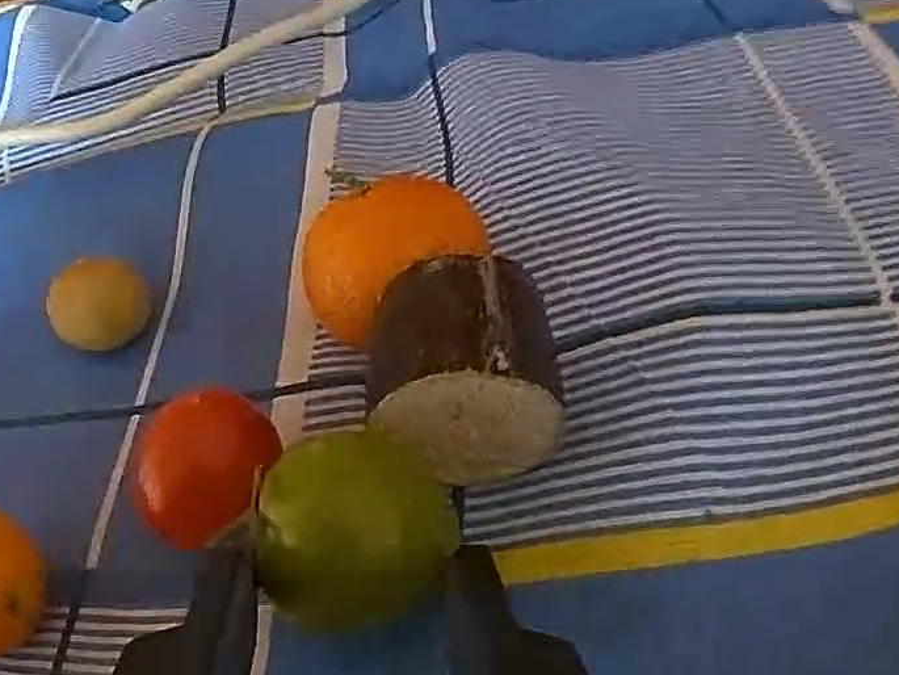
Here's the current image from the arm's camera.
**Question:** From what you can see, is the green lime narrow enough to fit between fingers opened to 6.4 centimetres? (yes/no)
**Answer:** yes

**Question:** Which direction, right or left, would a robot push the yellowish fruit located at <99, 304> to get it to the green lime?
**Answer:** right

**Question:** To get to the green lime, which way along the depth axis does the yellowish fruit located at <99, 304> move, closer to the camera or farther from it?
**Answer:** closer

